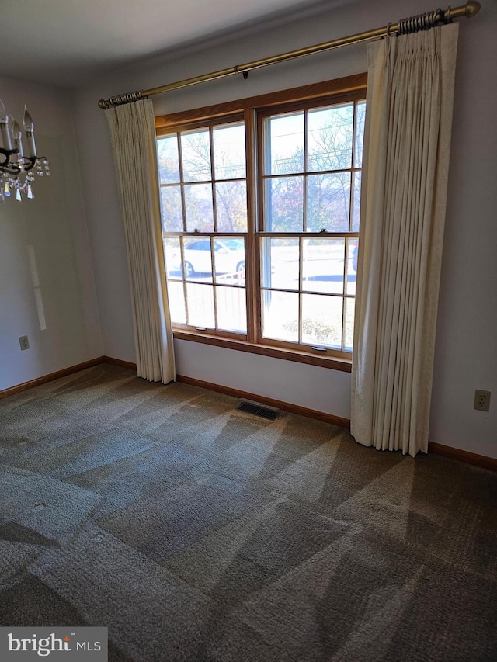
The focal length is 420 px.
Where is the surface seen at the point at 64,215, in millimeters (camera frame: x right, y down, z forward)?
(-1636, -1030, 3744)

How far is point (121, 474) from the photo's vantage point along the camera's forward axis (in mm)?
2424

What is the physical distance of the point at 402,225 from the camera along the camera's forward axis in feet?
7.35

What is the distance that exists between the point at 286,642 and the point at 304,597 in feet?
0.63

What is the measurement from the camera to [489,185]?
82.1 inches

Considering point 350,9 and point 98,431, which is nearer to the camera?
point 350,9

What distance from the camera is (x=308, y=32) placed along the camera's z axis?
2.41 m

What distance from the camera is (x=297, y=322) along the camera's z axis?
298 centimetres

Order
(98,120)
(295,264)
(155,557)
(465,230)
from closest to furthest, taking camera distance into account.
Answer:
(155,557), (465,230), (295,264), (98,120)

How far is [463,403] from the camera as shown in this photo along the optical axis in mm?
2383

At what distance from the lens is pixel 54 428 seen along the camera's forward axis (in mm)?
2977

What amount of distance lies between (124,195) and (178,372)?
5.02 feet

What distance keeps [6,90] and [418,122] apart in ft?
9.85

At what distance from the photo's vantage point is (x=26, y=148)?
3414mm

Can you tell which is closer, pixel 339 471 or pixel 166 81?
pixel 339 471

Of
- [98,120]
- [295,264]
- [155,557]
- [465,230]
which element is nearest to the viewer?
[155,557]

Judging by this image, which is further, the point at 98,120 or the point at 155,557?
the point at 98,120

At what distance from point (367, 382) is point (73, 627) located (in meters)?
1.85

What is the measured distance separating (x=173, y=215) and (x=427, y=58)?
6.68ft

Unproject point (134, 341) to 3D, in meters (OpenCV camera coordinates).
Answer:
(-1.03, 0.10, 3.81)

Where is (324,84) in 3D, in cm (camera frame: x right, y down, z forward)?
(44, -142, 242)

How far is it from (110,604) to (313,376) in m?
1.79

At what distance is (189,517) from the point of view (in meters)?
2.07
